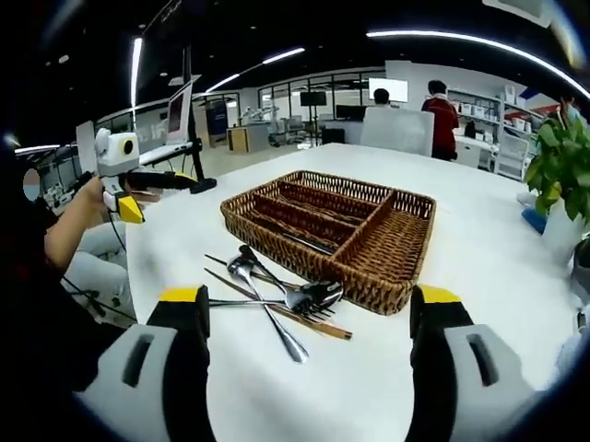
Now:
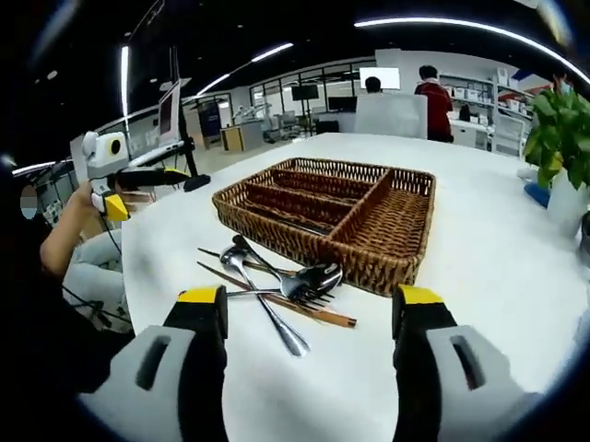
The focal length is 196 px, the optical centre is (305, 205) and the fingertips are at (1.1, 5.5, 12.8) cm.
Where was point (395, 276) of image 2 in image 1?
[389, 297]
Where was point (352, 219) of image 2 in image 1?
[355, 241]
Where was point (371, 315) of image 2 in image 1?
[366, 330]
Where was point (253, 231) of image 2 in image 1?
[261, 243]
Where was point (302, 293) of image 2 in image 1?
[306, 306]
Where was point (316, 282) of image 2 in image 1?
[319, 297]
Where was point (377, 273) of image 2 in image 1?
[374, 293]
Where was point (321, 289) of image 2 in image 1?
[323, 304]
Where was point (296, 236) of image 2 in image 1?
[302, 253]
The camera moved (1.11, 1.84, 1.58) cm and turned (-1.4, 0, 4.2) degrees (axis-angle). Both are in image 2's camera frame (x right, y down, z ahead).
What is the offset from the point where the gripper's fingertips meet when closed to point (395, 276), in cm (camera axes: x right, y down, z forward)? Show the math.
Same point in image 1: (389, 297)
Lens distortion: too large to triangulate
Depth by eye ≈ 15.8 cm
Right of the camera ≈ 8.2 cm
Down from the camera ≈ 6.5 cm
Offset = (right, down, depth) − fingertips = (8.2, 6.5, 15.8) − (1.1, 5.5, 12.8) = (7.1, 1.0, 3.0) cm
Between the fingers? no
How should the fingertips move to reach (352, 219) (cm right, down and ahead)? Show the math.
Same point in image 1: (355, 241)
Lens distortion: too large to triangulate
Depth by eye ≈ 24.2 cm
Right of the camera = (x − centre x) × depth / focal length = (352 − 305) × 24.2 / 196 = 5.8 cm
Down from the camera = (y − centre y) × depth / focal length = (219 − 205) × 24.2 / 196 = 1.7 cm
Offset = (right, down, depth) − fingertips = (5.8, 1.7, 24.2) − (1.1, 5.5, 12.8) = (4.7, -3.8, 11.4) cm
Between the fingers? no
